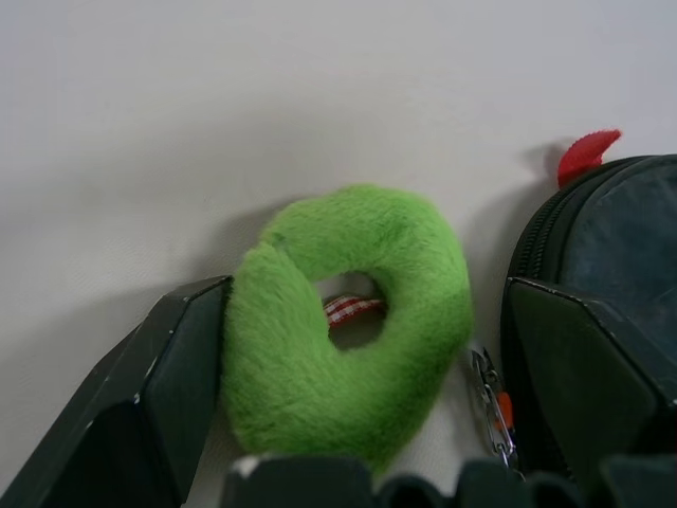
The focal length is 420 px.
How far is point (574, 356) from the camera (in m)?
0.07
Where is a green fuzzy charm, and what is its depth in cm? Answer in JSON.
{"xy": [299, 396], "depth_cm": 8.2}
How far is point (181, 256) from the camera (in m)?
0.11
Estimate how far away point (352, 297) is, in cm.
10.9
